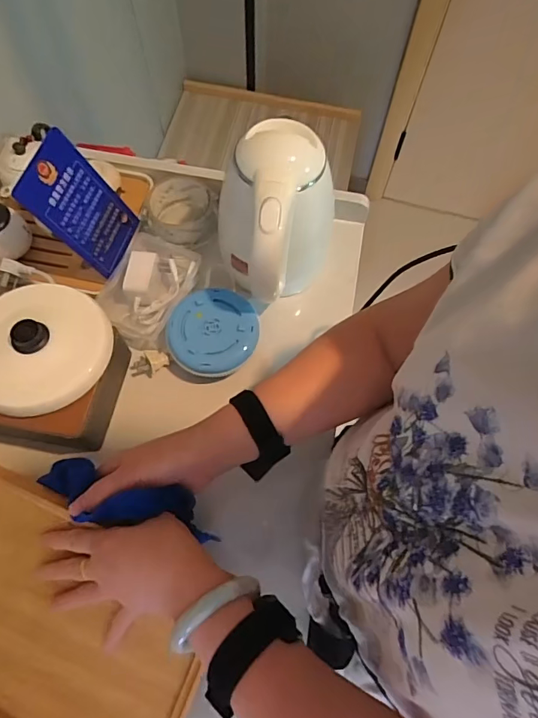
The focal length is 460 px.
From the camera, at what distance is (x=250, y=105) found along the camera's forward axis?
117.8 cm

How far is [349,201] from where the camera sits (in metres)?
0.614

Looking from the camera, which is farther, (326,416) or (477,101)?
(477,101)

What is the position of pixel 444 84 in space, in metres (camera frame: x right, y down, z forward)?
(0.488, -0.765, 1.274)

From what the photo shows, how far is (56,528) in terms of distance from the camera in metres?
0.399

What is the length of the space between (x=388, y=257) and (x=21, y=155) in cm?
136.6

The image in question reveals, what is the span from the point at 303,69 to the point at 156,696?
1.261 metres

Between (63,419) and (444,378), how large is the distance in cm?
38.0

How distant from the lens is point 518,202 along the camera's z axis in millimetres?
257

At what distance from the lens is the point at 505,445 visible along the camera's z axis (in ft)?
0.661

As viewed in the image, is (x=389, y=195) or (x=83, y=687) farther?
(x=389, y=195)

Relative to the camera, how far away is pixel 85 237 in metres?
0.533

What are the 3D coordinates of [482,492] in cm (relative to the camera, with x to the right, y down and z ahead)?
(9.5, 5.9, 20.3)

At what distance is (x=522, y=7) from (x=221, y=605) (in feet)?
4.870

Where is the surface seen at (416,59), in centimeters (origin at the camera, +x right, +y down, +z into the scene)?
(38.3, -77.5, 118.5)

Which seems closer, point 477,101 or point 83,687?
point 83,687

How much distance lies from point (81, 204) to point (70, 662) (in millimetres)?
463

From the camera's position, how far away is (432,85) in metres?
1.267

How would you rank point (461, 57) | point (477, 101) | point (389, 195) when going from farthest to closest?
point (389, 195)
point (477, 101)
point (461, 57)

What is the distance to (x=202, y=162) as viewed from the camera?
4.038 ft

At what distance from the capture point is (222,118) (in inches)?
46.60

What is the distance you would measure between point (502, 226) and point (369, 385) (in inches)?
7.05

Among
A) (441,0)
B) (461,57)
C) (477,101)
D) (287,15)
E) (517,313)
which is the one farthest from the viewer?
(477,101)
